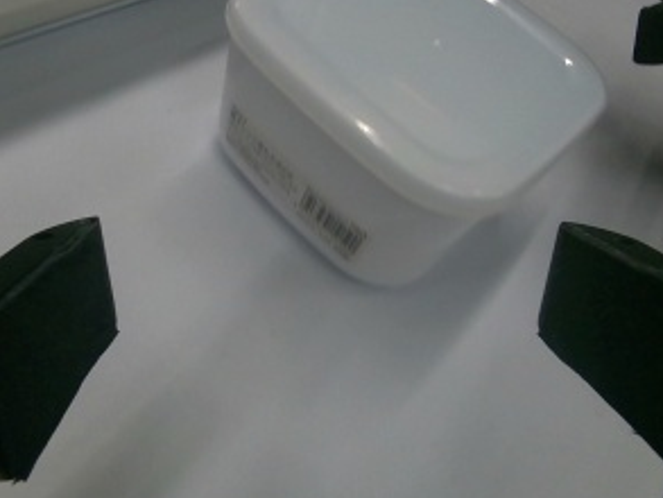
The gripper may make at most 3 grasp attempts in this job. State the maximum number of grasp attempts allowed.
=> The maximum is 3 grasp attempts.
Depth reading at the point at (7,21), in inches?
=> 7.3 inches
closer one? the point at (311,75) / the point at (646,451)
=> the point at (311,75)
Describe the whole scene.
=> A white container with a glossy lid sits on a pale surface, with a printed barcode label on its side. Dark gripper fingers reach in from the left and right, and soft shadows fall across the surface. A dark object is partly visible at the upper right edge.
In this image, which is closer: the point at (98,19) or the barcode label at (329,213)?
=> the barcode label at (329,213)
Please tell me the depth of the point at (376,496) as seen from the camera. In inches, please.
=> 5.8 inches
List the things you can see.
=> A white lidded container with a printed barcode label, two dark gripper fingers, a pale surface, and part of a dark object at the upper right edge.
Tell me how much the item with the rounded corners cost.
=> Can't tell from the photo.
